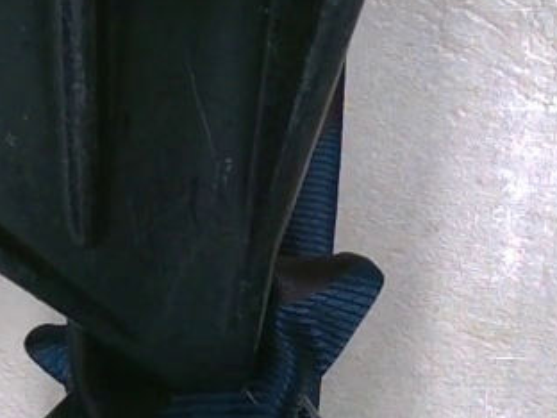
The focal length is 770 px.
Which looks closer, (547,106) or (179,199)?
(179,199)

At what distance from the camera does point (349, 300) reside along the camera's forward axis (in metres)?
0.12

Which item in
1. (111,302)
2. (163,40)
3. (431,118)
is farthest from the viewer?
(431,118)

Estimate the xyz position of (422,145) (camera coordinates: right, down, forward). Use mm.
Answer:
(29, -13, 162)

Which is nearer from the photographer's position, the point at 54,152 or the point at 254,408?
the point at 54,152

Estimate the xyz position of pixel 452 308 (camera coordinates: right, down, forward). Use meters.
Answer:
(0.036, 0.021, 0.163)

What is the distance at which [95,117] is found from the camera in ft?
0.25

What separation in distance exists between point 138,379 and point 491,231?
8.9cm

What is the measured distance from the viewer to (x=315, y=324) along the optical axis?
0.12m

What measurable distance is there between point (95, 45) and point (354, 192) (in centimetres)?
9.6

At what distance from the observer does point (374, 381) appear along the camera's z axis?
0.16 m

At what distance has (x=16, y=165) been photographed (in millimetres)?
80

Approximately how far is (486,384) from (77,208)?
11.0cm

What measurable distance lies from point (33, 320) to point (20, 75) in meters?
0.10

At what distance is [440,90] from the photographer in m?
0.16

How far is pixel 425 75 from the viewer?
0.16 m

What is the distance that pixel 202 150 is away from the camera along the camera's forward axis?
0.08 m

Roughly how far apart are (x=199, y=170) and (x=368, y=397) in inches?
3.71

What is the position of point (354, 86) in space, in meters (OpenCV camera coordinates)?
(0.015, -0.025, 0.162)

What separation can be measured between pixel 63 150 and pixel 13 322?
90 millimetres

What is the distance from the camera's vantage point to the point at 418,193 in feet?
0.53

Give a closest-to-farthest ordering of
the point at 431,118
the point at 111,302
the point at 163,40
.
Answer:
the point at 163,40 → the point at 111,302 → the point at 431,118
